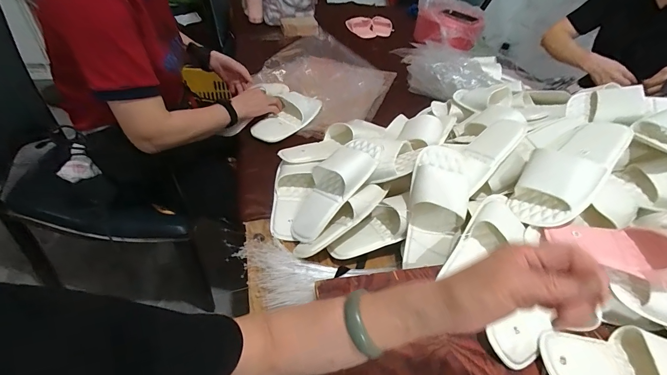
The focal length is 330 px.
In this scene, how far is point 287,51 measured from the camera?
3.602ft

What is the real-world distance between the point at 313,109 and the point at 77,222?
0.672 meters

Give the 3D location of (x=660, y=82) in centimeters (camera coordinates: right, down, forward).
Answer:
(101.3, -32.6, 103.2)

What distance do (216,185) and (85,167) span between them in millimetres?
284

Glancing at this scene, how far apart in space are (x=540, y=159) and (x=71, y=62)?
0.933 m

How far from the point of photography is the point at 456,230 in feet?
1.839

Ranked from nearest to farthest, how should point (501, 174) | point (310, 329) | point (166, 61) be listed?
point (310, 329)
point (501, 174)
point (166, 61)

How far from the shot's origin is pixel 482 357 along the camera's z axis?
1.443 ft

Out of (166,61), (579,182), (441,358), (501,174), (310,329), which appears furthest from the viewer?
(166,61)

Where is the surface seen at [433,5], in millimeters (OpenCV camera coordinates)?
(448, -819, 1499)

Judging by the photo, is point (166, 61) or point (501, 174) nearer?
point (501, 174)

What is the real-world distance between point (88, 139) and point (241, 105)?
13.70 inches

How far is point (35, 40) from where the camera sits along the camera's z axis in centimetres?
197.9

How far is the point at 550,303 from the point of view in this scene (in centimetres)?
24.3

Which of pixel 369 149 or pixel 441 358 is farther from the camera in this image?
pixel 369 149

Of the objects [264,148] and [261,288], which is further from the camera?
[264,148]

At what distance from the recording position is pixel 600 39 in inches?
48.39

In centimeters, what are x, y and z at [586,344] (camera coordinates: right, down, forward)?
(33.8, 20.9, 44.6)

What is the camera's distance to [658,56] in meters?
1.129

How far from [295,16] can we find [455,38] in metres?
0.707

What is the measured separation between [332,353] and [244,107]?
679 mm

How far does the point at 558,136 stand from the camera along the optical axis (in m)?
0.635

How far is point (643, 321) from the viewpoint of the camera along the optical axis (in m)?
0.476
